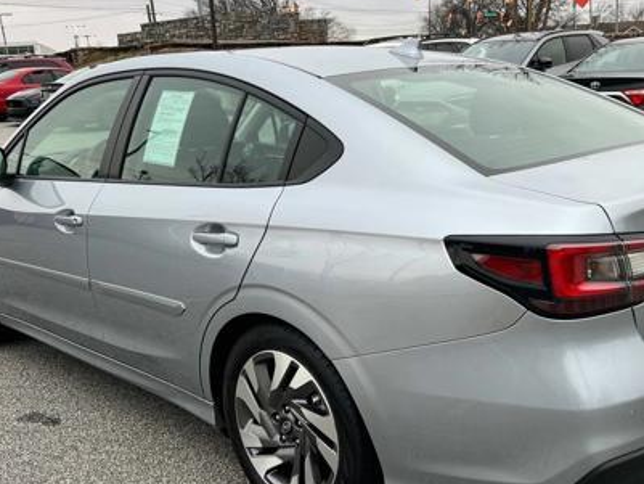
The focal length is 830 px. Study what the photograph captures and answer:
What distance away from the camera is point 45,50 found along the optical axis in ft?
181

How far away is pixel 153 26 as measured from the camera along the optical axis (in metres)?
43.6

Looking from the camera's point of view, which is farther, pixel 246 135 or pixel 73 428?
pixel 73 428

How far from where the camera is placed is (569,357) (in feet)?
6.38

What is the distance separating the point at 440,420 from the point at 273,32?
42.0 metres

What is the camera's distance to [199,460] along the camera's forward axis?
10.6 feet

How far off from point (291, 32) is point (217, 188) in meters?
41.4

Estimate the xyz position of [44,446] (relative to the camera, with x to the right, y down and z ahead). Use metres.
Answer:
(-1.13, 0.84, 3.43)

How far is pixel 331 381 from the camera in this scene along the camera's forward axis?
93.6 inches

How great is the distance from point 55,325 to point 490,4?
191 ft

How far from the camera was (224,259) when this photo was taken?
2.69m

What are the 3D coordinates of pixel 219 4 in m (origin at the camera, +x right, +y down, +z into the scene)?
(-7.95, -18.50, 66.81)

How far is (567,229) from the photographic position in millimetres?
1946

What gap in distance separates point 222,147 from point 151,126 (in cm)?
50

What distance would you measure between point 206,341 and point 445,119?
3.56 ft

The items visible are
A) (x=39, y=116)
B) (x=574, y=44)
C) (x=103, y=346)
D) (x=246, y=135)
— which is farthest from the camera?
(x=574, y=44)

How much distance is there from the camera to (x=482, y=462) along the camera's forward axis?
2091 mm

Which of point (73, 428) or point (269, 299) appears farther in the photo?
point (73, 428)

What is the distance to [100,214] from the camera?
3.29 metres

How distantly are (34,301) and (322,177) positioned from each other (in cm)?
196

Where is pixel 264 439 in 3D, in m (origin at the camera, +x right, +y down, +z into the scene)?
(-0.19, 0.66, 2.75)

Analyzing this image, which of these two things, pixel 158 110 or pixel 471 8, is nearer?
pixel 158 110

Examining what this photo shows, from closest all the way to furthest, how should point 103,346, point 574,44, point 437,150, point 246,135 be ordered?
point 437,150 → point 246,135 → point 103,346 → point 574,44
